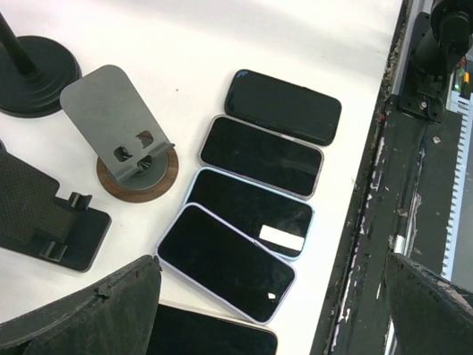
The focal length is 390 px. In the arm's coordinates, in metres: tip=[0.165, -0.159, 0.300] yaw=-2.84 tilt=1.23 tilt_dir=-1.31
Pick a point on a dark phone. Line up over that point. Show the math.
Dark phone: pixel (210, 354)
Going straight down, the gripper lands at: (241, 322)
Offset right in the image ≈ -0.031 m
Offset up in the image ≈ -0.032 m
Image right, in the arm's axes = (cos(yaw), sin(yaw)) = (cos(-2.84), sin(-2.84)) = (-0.955, -0.297)
Image up, in the arm's axes = (-sin(yaw), cos(yaw)) = (0.297, -0.955)
Move = offset right * image right + offset up * image up = -0.031 * (-0.955, -0.297) + (-0.032) * (0.297, -0.955) = (0.020, 0.040) m
New position = tip + move = (0.165, -0.159) + (0.020, 0.040) = (0.185, -0.119) m
Length of the move = sqrt(0.020^2 + 0.040^2) = 0.045 m
Lined up to begin with (within 0.02 m)? 0.045 >= 0.02, so no
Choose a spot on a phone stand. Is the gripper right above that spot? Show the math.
Phone stand: pixel (107, 112)
Going straight down, the gripper lands at: (241, 322)
Offset right in the image ≈ -0.138 m
Offset up in the image ≈ 0.189 m
Image right, in the arm's axes = (cos(yaw), sin(yaw)) = (cos(-2.84), sin(-2.84)) = (-0.955, -0.297)
Image up, in the arm's axes = (-sin(yaw), cos(yaw)) = (0.297, -0.955)
Move = offset right * image right + offset up * image up = -0.138 * (-0.955, -0.297) + 0.189 * (0.297, -0.955) = (0.188, -0.140) m
New position = tip + move = (0.165, -0.159) + (0.188, -0.140) = (0.353, -0.299) m
Length of the move = sqrt(0.188^2 + (-0.140)^2) = 0.234 m
Lined up (within 0.02 m)? 0.234 >= 0.02, so no
